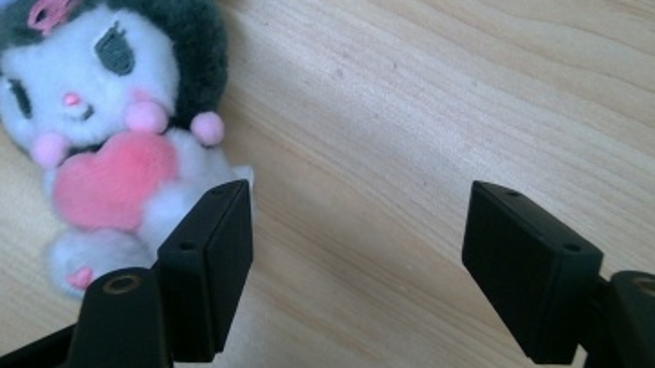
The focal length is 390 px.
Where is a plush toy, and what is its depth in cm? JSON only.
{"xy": [110, 114], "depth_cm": 10.4}
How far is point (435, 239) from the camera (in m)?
0.151
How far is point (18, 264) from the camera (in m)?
0.140
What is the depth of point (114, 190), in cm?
9.7
